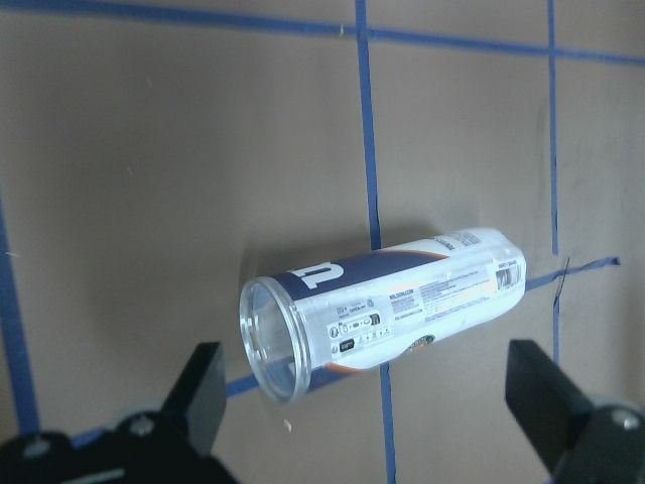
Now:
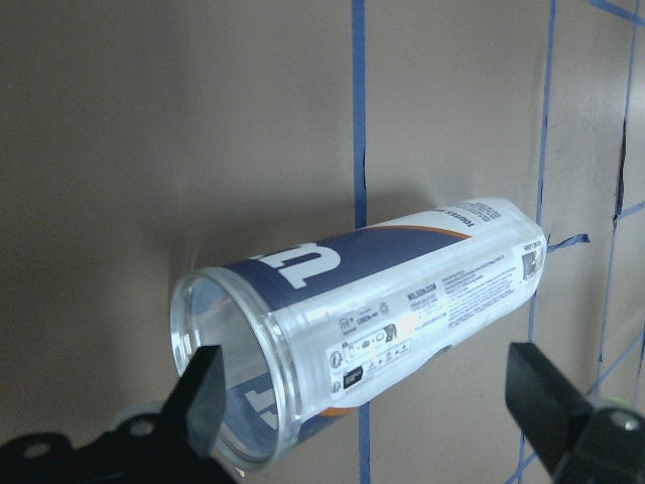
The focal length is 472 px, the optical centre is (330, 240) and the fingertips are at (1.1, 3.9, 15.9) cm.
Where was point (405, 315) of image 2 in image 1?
[387, 308]
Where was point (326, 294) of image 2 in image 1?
[328, 293]
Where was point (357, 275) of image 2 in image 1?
[352, 282]
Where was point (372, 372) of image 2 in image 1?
[362, 344]
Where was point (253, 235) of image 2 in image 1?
[295, 259]
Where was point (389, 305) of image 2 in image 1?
[374, 301]
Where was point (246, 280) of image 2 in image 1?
[281, 284]
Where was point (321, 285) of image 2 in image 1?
[327, 287]
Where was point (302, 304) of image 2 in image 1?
[313, 297]
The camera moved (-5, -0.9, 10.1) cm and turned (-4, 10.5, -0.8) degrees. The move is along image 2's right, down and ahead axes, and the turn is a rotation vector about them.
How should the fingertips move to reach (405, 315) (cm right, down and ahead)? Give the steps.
In image 1: (387, 308)
Lens distortion: small
Corrected for the turn = (387, 308) rotated by (4, -10.5, 0.8) degrees = (299, 274)
Parallax in x = 299 - 405 = -106 px
Pixels from centre = 299 - 330 = -31 px
Depth = (focal length * move right - pixels from centre * move ahead) / parallax = (472 * (-5) - (-31) * 10.1) / (-106) = (-2360 - (-313.1)) / (-106) = -2046.9 / (-106) = 19.3 cm
Right of the camera = (x - centre x) * depth / focal length = (405 - 330) * 19.3 / 472 = 3.1 cm
Down from the camera = (y - centre y) * depth / focal length = (315 - 240) * 19.3 / 472 = 3.1 cm
From the fingertips = (right, down, depth) - fingertips = (3.1, 3.1, 19.3) - (1.1, 3.9, 15.9) = (2.0, -0.8, 3.4) cm
Between the fingers? no
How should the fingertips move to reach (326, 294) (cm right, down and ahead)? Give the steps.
In image 1: (328, 293)
Lens distortion: small
Corrected for the turn = (328, 293) rotated by (4, -10.5, 0.8) degrees = (240, 260)
Parallax in x = 240 - 326 = -86 px
Pixels from centre = 240 - 330 = -90 px
Depth = (focal length * move right - pixels from centre * move ahead) / parallax = (472 * (-5) - (-90) * 10.1) / (-86) = (-2360 - (-909)) / (-86) = -1451 / (-86) = 16.9 cm
Right of the camera = (x - centre x) * depth / focal length = (326 - 330) * 16.9 / 472 = -0.1 cm
Down from the camera = (y - centre y) * depth / focal length = (294 - 240) * 16.9 / 472 = 1.9 cm
From the fingertips = (right, down, depth) - fingertips = (-0.1, 1.9, 16.9) - (1.1, 3.9, 15.9) = (-1.2, -2.0, 1.0) cm
Between the fingers? maybe
